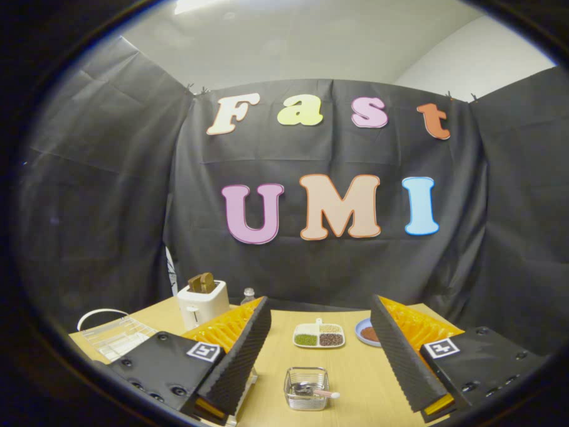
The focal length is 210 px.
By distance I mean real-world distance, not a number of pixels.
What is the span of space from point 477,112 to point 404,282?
1.227 m

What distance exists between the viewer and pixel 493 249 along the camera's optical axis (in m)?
0.580

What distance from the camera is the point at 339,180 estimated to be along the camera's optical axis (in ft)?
2.917

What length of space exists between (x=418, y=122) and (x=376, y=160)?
38.2 cm

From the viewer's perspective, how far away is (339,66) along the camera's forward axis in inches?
68.30

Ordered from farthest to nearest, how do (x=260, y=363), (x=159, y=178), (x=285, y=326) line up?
(x=159, y=178) → (x=285, y=326) → (x=260, y=363)

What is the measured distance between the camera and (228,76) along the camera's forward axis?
182.7 cm

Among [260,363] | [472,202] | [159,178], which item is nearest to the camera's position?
[260,363]

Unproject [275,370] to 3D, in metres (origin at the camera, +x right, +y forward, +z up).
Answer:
(-0.051, 0.363, -0.441)

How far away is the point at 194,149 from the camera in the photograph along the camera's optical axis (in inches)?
42.59

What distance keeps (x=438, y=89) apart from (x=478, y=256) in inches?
62.58

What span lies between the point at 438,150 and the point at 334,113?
58.7cm

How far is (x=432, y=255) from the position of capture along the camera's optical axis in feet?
2.354

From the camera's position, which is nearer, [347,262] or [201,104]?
[347,262]

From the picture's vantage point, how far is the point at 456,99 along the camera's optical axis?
738 mm

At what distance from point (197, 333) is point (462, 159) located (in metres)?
1.195

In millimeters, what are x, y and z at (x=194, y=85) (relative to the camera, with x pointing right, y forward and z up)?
(-1098, 1670, 1590)

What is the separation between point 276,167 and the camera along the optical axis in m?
0.964

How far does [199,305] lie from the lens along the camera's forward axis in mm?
503

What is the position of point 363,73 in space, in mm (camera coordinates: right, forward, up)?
(837, 1807, 1984)

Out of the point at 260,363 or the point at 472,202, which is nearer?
the point at 260,363

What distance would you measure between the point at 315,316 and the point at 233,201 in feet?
2.292

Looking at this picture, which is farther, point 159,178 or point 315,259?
point 159,178
